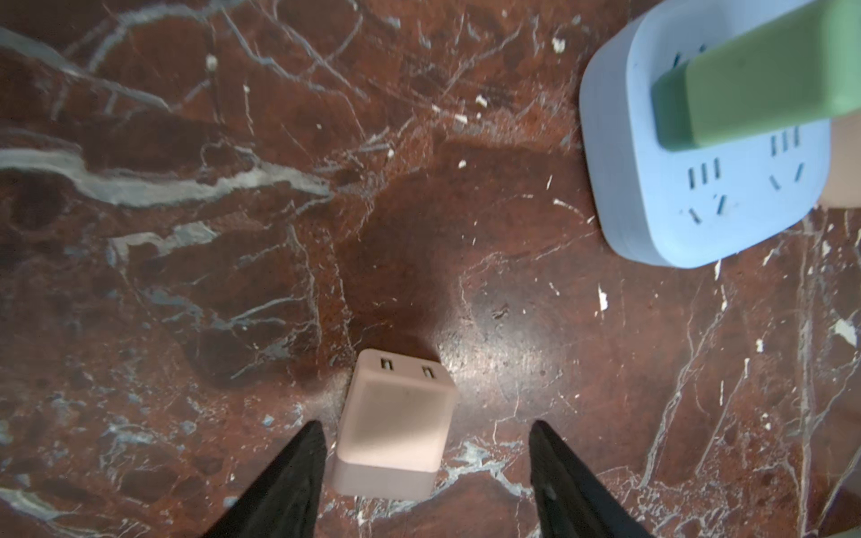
From the jaws, how far left or right is the pink plug at (396, 419)? Roughly is fine.
1 centimeter left
